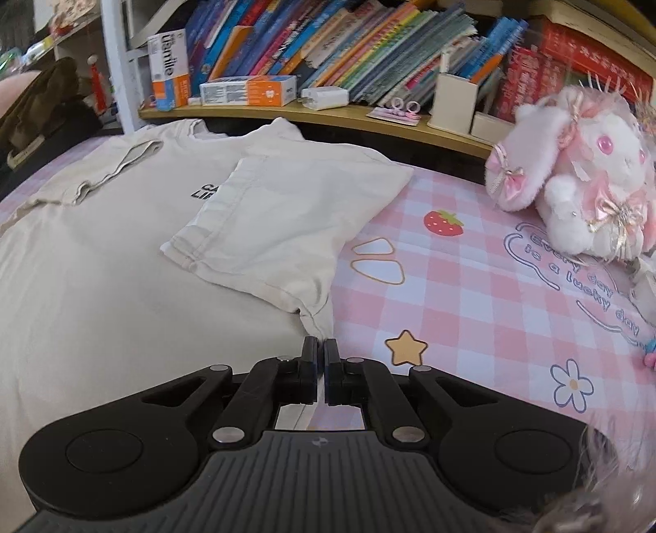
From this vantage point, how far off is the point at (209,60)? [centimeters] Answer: 41.4
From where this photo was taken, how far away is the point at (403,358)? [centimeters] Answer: 16.8
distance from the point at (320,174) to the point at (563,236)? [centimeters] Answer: 25.0
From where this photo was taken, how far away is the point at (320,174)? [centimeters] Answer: 29.8
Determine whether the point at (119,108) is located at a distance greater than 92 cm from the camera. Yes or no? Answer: no
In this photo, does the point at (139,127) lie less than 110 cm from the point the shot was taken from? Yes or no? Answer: yes
